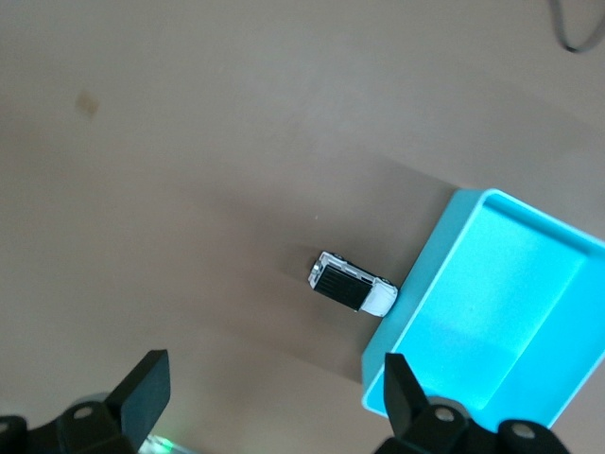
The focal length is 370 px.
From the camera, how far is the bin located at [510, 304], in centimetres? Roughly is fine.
approx. 55 cm
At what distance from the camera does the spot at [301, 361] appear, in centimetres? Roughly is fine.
approx. 58 cm
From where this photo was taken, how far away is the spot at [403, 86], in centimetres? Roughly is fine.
approx. 49 cm
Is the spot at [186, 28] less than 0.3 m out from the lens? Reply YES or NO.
NO
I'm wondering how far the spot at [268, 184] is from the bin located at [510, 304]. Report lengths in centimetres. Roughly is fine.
approx. 40 cm
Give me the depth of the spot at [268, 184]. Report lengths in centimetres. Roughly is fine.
approx. 52 cm
